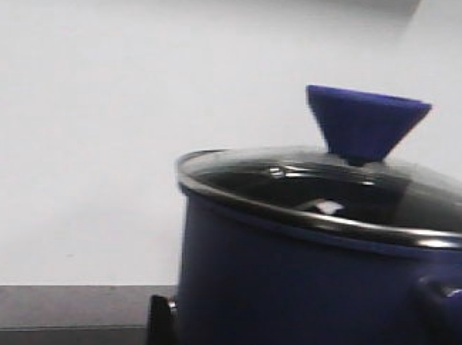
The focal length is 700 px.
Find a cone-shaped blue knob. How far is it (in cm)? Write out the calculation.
Location: (368, 122)
Edge pixels: (358, 165), (369, 93)
Size in the image = sqrt((369 - 358)^2 + (165 - 93)^2) = 73 px
Real size ≈ 3.5 cm
Depth = focal length * real size / size in the image = 700 * 3.5 / 73 = 33.6 cm
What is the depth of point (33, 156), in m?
0.537
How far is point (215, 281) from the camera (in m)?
0.311
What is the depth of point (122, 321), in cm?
52.1
